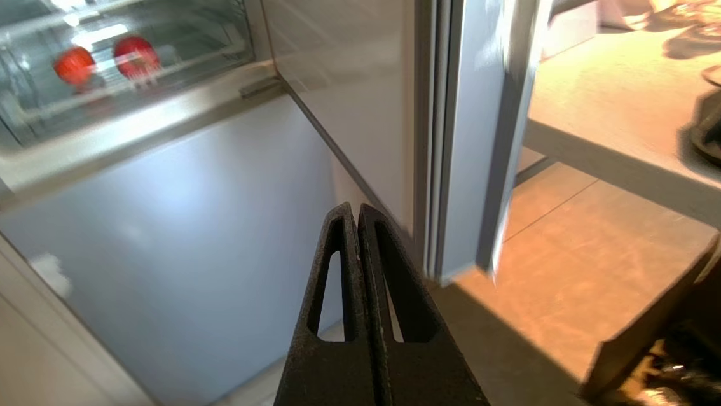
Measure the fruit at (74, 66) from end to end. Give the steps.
Physical size ≈ 6.6 cm
Edge pixels: (62, 79), (89, 52)
Size in the image = sqrt((89 - 62)^2 + (79 - 52)^2) = 38 px
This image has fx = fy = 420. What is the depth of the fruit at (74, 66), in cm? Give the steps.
Distance from the camera = focal length * physical size / size in the image = 420 * 6.6 / 38 = 72.9 cm
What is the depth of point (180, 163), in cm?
76.4
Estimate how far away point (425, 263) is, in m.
0.394
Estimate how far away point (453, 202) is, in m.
0.343
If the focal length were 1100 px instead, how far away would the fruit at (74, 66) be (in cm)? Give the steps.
Distance from the camera = focal length * physical size / size in the image = 1100 * 6.6 / 38 = 191.1 cm
